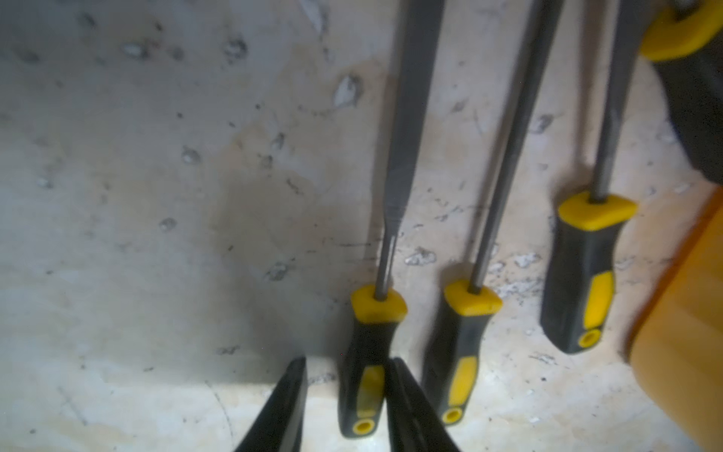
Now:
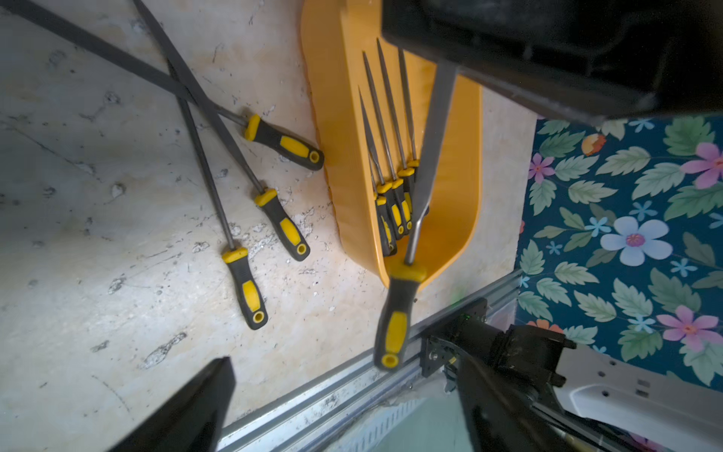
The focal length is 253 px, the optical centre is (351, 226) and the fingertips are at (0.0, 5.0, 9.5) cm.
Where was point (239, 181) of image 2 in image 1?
[557, 154]
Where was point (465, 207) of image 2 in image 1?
out of view
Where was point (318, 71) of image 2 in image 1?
out of view
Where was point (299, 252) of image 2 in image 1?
[581, 342]
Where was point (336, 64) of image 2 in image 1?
out of view
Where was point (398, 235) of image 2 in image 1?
out of view
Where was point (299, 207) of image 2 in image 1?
[618, 248]
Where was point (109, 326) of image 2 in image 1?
[245, 329]
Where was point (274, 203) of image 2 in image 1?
[607, 234]
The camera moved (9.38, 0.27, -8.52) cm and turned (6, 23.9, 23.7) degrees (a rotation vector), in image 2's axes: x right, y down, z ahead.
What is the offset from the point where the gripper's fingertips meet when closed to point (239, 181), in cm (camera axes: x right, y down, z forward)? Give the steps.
Same point in image 1: (557, 154)
Lens distortion: small
With the camera's turn undone = (557, 154) rotated by (-6, -23.9, -23.7) degrees = (389, 150)
Shift in x = 389 − 239 = 150 px
Pixels from centre = 389 − 351 = 38 px
Depth = (focal length × move right − pixels from centre × move ahead) ÷ shift = (253 × 9.38 − 38 × (-8.52)) ÷ 150 = (2373.14 − (-323.76)) ÷ 150 = 2696.9 ÷ 150 = 18.0 cm
Right of the camera ≈ -7.9 cm
Down from the camera ≈ -3.0 cm
Offset = (right, down, depth) − fingertips = (-7.9, -3.0, 18.0) − (0.0, 5.0, 9.5) = (-7.9, -8.0, 8.5) cm
Is that point where the fingertips would close? no
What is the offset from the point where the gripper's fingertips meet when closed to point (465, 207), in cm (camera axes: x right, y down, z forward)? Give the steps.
Same point in image 1: out of view, so can't triangulate
Depth by eye ≈ 28.0 cm
Right of the camera = (x − centre x) × depth ÷ focal length = (465 − 351) × 28.0 ÷ 253 = 12.6 cm
Down from the camera = (y − centre y) × depth ÷ focal length = (207 − 226) × 28.0 ÷ 253 = -2.1 cm
Offset = (right, down, depth) − fingertips = (12.6, -2.1, 28.0) − (0.0, 5.0, 9.5) = (12.6, -7.1, 18.5) cm
Is that point where the fingertips would close? no
